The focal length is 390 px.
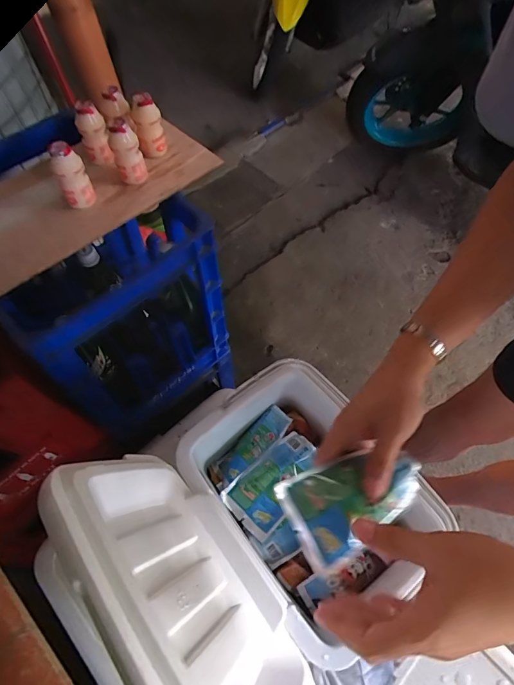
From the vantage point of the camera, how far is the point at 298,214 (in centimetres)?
159.5

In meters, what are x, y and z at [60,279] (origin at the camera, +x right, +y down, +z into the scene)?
(-0.305, -0.098, 0.613)

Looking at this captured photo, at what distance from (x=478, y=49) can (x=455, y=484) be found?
1.34m

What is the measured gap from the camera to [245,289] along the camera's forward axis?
137.4 centimetres

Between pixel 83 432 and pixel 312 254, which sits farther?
pixel 312 254

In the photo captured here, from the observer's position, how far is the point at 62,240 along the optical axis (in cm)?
53.6

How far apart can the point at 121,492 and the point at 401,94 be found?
1.76 m

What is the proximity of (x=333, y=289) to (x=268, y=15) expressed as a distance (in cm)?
158.1

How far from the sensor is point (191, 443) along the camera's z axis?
484mm

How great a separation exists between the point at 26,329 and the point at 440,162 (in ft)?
5.79

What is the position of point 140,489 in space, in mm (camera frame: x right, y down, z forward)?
(-112, 141, 378)

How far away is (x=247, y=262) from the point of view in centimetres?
143.8

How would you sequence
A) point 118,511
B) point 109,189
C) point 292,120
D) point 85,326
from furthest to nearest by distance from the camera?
point 292,120
point 109,189
point 85,326
point 118,511

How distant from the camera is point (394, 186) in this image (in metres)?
1.66

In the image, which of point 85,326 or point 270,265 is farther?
point 270,265

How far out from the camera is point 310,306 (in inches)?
53.59

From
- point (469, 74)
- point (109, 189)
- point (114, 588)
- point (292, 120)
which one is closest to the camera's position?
point (114, 588)

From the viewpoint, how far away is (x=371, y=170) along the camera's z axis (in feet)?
5.51

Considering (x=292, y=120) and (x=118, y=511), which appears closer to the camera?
(x=118, y=511)

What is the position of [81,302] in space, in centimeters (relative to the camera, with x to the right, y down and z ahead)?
(-29.3, -6.7, 66.0)

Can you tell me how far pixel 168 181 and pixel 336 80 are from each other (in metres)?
1.88

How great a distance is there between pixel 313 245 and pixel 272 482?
1186mm

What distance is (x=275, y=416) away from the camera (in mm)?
562
